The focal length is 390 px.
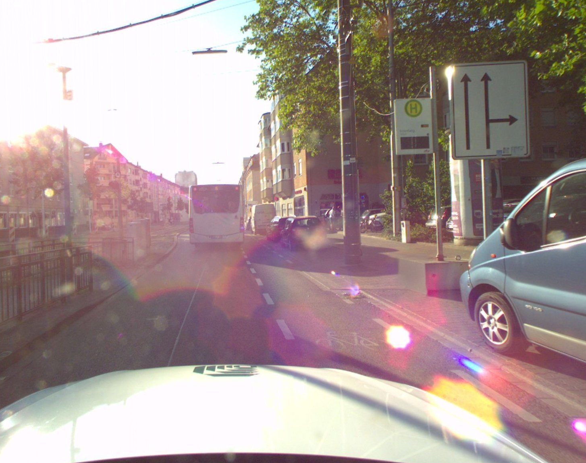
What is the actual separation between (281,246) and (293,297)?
12.2m

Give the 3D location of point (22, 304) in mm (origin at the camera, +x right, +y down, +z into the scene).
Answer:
(-4470, 1204, 5744)

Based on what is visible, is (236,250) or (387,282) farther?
(236,250)

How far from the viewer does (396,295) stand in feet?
24.9

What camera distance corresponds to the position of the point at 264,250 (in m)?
17.8

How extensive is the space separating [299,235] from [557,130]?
29356 millimetres

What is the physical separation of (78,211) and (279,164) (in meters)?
36.7

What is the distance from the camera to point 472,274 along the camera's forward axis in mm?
4880

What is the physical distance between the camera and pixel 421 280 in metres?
7.78

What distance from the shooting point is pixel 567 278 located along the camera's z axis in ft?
12.3

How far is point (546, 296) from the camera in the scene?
4005mm

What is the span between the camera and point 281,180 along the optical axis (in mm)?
41633

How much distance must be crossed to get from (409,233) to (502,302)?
12.7 metres

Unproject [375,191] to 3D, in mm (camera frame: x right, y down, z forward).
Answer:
(6908, -3531, 36319)

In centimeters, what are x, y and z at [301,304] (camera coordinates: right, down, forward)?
(8, 125, 690)

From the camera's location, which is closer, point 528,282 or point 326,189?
point 528,282

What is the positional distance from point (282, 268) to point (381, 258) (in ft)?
10.2

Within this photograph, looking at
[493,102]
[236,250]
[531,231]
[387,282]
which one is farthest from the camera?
[236,250]

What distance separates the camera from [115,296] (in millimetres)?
7130

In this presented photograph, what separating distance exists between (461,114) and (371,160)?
95.2 feet

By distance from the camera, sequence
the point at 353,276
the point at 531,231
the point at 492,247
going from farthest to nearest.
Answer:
the point at 353,276, the point at 492,247, the point at 531,231

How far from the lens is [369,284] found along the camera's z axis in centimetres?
864

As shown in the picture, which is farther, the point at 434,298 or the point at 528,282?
the point at 434,298
